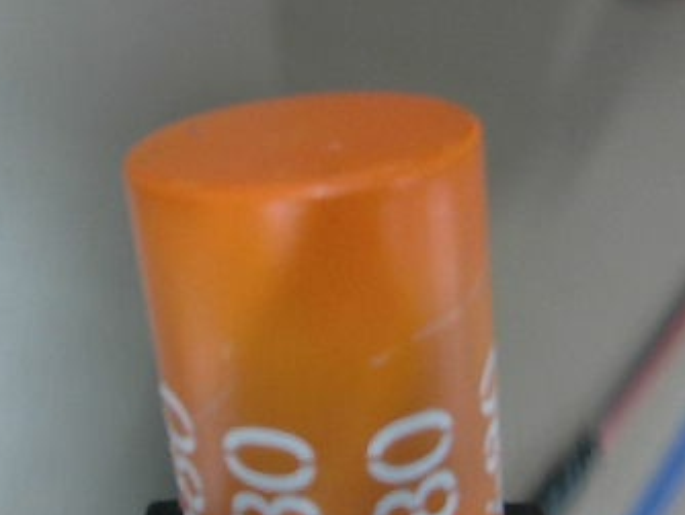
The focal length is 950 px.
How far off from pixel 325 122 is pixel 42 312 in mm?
128

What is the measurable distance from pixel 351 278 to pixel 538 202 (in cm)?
13.4

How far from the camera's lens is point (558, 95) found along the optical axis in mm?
219

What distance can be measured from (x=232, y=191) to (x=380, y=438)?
1.35 inches

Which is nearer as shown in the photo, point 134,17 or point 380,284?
point 380,284

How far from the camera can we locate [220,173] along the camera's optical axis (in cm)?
10.6

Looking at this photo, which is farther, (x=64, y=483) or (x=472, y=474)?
(x=64, y=483)

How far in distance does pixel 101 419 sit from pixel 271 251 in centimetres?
15.3

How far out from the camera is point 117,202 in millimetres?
216

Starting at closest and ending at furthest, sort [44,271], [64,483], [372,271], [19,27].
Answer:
[372,271], [19,27], [44,271], [64,483]

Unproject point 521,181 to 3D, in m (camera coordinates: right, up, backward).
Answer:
(0.042, 0.018, -0.227)

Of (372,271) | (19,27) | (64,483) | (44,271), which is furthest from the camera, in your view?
(64,483)

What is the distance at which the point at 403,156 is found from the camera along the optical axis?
0.346 ft

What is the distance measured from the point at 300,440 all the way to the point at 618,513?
0.610ft

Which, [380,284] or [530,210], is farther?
[530,210]

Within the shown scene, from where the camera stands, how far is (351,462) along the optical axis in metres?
0.113

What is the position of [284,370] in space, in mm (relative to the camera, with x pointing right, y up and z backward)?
(-7, -13, -108)

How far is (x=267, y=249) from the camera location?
10.2 cm

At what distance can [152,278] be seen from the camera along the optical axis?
0.114m

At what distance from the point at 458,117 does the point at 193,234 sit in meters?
0.037

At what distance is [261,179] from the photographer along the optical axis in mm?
103

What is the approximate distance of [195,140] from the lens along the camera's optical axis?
0.121m

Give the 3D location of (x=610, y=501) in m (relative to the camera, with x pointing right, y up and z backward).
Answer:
(0.072, -0.066, -0.269)
